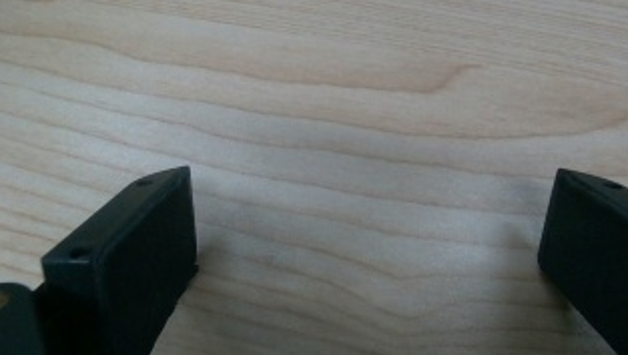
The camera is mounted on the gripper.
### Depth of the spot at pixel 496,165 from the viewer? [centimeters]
The spot at pixel 496,165 sits about 11.3 centimeters away.

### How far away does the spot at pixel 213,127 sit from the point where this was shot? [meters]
That's 0.119 meters.

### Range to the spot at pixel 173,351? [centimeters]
Around 9.3 centimeters.

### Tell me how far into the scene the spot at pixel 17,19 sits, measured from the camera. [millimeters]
I'd say 140 millimeters.

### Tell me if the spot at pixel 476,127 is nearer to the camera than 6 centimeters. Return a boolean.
False

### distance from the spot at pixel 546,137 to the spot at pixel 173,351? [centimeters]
It's about 10.7 centimeters.

